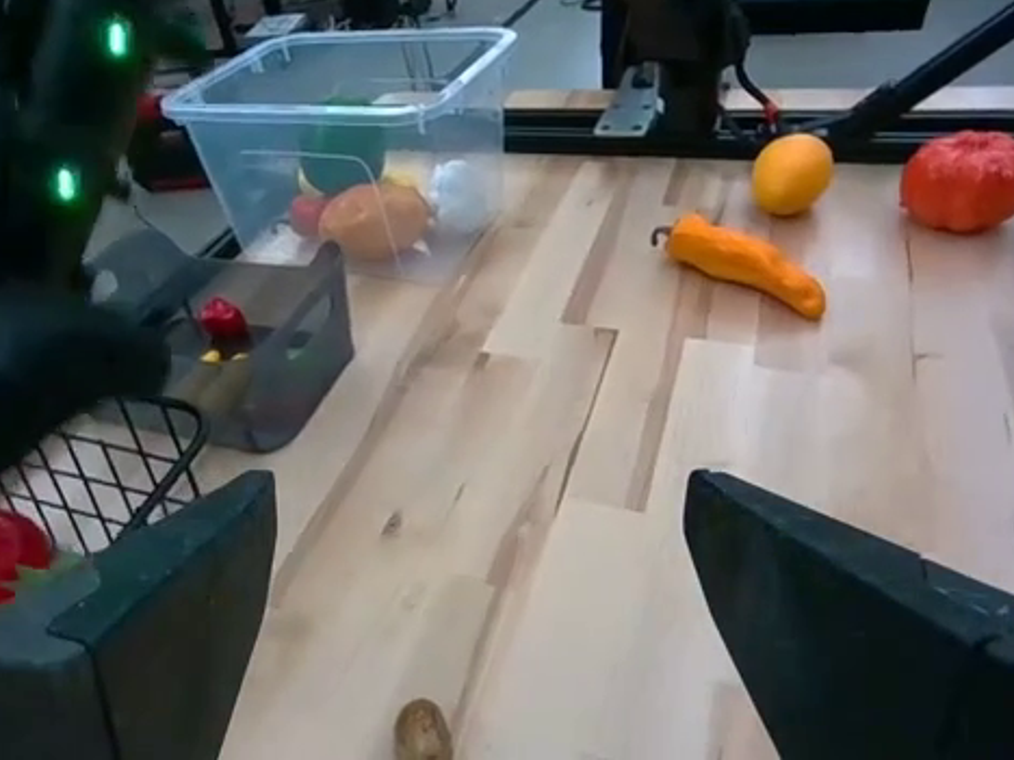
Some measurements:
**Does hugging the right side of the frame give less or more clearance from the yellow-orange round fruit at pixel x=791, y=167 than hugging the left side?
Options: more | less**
less

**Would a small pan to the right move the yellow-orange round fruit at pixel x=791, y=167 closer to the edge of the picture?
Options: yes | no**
no

